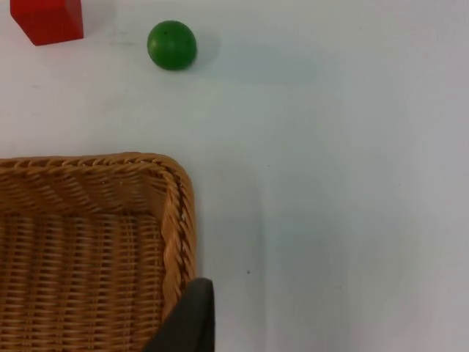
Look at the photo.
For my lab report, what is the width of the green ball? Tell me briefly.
Maybe 45 mm.
